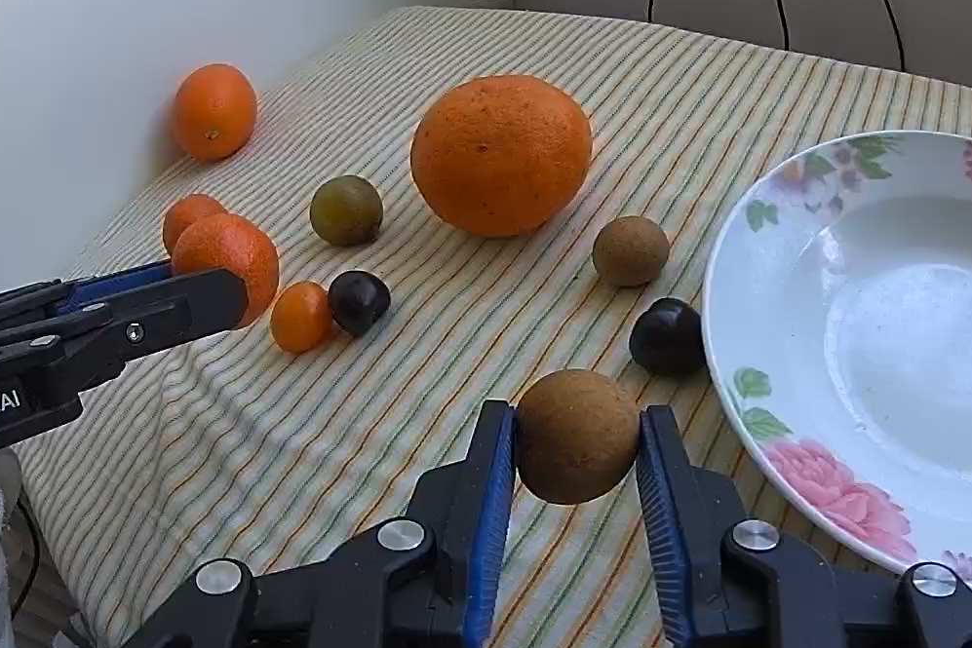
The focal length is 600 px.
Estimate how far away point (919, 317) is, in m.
0.179
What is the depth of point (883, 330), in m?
0.179
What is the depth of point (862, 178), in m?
0.203
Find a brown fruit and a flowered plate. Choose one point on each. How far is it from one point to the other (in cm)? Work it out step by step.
Brown fruit: at (578, 426), depth ≈ 10.5 cm
Flowered plate: at (952, 355), depth ≈ 16.6 cm
Difference across the image ≈ 12.4 cm
Depth difference = 16.6 - 10.5 = 6.1 cm
Distance = √(difference across the image² + depth difference²) = √(12.4² + 6.1²) = 13.8 cm
